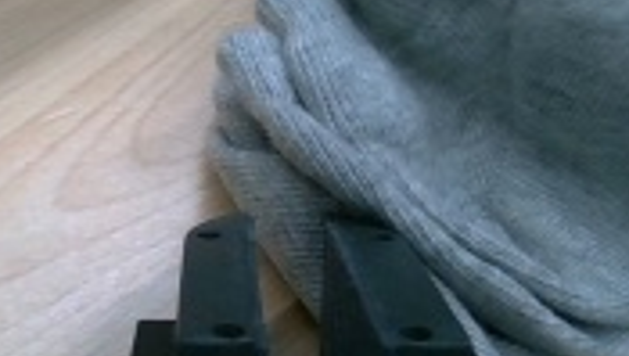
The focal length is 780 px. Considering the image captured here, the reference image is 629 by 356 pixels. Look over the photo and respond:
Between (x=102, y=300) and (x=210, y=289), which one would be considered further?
(x=102, y=300)

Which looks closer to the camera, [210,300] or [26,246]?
[210,300]

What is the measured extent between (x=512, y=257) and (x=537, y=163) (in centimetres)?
1.2

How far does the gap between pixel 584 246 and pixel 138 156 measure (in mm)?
71

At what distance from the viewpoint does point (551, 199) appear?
94 mm

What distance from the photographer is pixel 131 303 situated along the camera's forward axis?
113mm

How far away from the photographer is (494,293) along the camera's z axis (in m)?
0.091

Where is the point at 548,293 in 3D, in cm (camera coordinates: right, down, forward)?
(2.6, 1.3, 9.1)

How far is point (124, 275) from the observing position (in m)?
0.115

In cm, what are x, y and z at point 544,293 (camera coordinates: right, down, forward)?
(2.5, 1.3, 9.1)

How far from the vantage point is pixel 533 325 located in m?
0.091

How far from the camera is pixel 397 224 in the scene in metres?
0.092

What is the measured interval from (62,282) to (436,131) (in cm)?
5.8

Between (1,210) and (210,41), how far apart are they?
5.2 cm

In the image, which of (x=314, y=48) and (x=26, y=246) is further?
(x=26, y=246)

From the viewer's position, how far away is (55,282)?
11.2cm

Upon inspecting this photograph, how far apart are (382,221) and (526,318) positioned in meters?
0.019

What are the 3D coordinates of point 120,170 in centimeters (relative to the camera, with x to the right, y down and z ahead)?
(-3.2, -0.1, 12.6)

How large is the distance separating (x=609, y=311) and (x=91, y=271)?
2.76 inches

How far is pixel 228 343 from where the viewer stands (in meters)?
0.071

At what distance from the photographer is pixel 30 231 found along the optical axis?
116 mm
